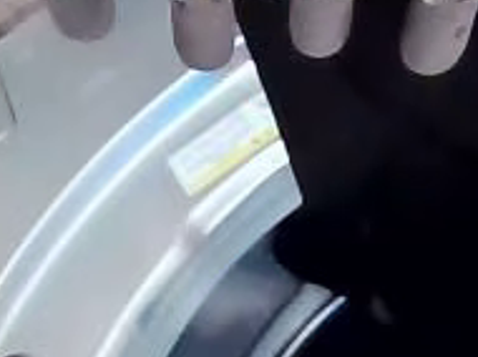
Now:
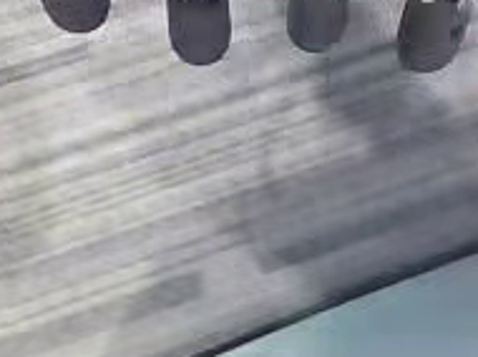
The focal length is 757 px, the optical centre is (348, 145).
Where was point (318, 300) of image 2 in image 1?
hidden
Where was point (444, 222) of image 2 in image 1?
out of view
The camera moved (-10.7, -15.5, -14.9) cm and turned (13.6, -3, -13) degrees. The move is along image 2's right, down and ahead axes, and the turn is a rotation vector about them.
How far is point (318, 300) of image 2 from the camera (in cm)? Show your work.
Same point in image 1: hidden, so can't triangulate
Estimated depth ≈ 72.6 cm
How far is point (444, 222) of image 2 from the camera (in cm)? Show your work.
Same point in image 1: out of view, so can't triangulate
Estimated depth ≈ 72.1 cm
